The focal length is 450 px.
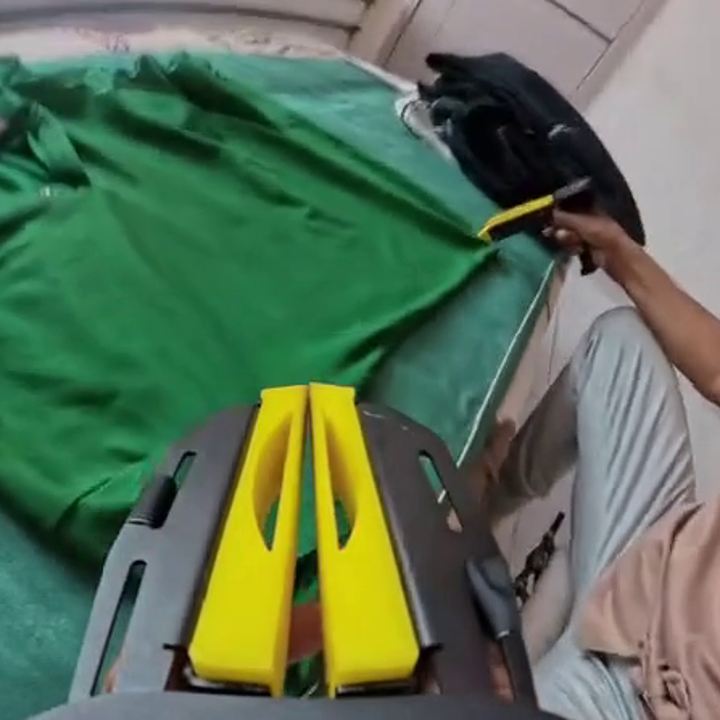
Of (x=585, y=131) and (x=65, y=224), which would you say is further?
(x=585, y=131)

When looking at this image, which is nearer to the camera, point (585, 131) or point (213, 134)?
point (213, 134)

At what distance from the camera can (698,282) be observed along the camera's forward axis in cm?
210.2

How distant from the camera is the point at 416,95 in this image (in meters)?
0.991

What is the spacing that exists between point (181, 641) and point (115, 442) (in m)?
0.223

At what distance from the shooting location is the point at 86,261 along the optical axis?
0.990ft

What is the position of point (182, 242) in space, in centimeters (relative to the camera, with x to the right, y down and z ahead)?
(-15.5, -10.7, 37.7)

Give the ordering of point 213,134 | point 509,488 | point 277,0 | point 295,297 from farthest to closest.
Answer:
point 277,0 → point 509,488 → point 213,134 → point 295,297

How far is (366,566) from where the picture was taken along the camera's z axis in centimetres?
7.4

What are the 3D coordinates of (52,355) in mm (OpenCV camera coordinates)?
(-198, -6, 251)

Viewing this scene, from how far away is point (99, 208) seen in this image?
338 millimetres

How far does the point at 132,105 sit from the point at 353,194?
1.014ft

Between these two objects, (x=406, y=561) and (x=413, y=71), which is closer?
(x=406, y=561)

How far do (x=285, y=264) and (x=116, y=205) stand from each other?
0.551ft

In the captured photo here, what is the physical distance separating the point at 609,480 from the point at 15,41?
3.840 ft

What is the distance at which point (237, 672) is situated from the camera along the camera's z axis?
0.182 feet

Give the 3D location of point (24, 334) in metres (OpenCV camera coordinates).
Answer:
(-0.219, -0.021, 0.248)

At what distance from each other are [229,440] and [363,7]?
3.093 metres

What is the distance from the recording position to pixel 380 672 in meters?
0.058

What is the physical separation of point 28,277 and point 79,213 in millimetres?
82

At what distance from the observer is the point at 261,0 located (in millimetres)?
1634

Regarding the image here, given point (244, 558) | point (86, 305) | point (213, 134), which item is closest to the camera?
point (244, 558)

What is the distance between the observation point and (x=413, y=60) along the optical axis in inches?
96.70
